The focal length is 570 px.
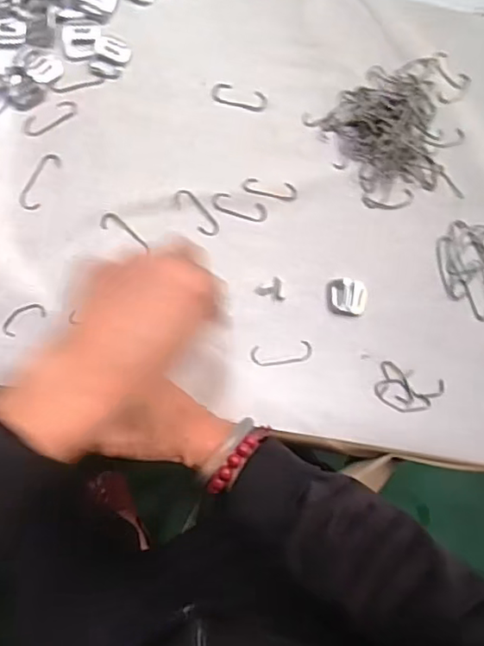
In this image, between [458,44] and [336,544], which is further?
[458,44]

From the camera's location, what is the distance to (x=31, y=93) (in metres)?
0.470

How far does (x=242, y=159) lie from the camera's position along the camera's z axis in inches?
18.21

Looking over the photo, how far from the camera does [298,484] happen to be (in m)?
0.369

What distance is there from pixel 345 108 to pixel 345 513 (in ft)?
1.028

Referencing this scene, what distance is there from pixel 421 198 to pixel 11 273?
327mm

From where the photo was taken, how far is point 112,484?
1.176 metres

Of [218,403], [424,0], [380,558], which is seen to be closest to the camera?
[380,558]

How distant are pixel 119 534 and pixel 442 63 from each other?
101.3 centimetres

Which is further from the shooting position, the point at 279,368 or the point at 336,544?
the point at 279,368

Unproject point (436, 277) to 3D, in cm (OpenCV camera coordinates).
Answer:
(15.6, -3.6, 45.2)

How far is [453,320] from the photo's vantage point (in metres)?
0.449

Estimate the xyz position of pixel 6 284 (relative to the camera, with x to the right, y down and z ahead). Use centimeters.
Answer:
(-17.9, -2.8, 45.2)

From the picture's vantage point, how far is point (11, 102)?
470 millimetres

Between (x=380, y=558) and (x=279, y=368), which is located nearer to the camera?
(x=380, y=558)

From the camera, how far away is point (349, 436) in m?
0.442

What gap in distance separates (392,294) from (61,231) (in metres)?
0.263

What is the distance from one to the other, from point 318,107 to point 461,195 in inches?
5.29

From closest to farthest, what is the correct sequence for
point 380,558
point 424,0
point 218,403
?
point 380,558
point 218,403
point 424,0

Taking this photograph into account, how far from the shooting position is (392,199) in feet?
1.507

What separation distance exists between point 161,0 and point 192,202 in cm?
16.8

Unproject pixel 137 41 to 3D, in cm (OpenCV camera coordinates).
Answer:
(-8.2, -22.2, 47.5)

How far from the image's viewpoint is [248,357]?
444 mm
